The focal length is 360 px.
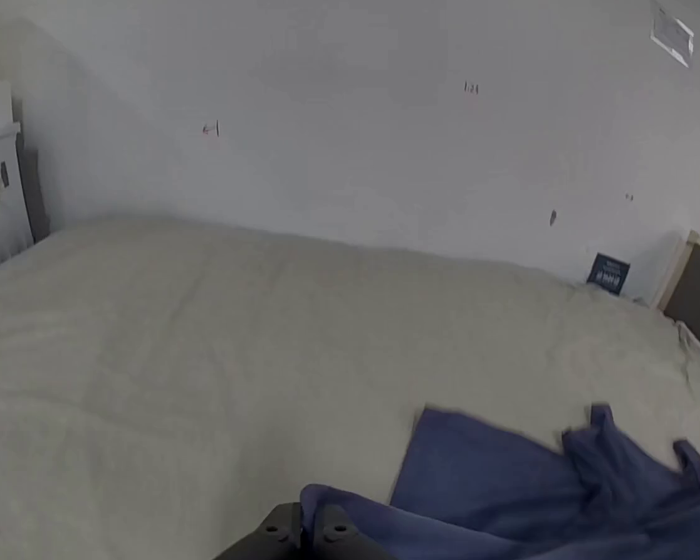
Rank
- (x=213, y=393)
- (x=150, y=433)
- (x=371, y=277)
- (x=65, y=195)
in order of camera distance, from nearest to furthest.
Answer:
(x=150, y=433) → (x=213, y=393) → (x=371, y=277) → (x=65, y=195)

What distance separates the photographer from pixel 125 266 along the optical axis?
2.059ft

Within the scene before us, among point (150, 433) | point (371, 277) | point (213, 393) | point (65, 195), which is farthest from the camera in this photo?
point (65, 195)

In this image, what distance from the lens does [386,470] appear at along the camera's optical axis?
13.00 inches

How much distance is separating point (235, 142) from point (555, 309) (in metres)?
0.907

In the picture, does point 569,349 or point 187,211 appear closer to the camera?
point 569,349

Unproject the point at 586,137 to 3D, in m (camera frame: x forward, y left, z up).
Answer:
(0.861, -0.686, 0.444)

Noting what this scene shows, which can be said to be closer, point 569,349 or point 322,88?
point 569,349

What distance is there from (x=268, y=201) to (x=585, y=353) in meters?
0.855

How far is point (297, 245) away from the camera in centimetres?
86.4

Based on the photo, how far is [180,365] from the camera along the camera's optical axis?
0.410 m

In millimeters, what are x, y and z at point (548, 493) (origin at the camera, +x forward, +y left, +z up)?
(322, -241, -231)

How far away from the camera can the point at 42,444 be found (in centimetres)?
25.3

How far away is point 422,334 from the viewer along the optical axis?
580 millimetres

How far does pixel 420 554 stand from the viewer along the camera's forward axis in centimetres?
24.6

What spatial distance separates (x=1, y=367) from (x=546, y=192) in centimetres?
127.9

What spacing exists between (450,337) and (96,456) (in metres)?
0.544

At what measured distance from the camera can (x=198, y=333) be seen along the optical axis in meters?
0.479

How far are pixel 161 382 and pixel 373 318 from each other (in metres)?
0.354

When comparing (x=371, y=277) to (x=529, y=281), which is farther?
(x=529, y=281)

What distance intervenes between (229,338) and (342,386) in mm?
178

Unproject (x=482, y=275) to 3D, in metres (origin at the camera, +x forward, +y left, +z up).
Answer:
(0.884, -0.341, 0.020)

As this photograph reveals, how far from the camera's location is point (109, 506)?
0.740 ft
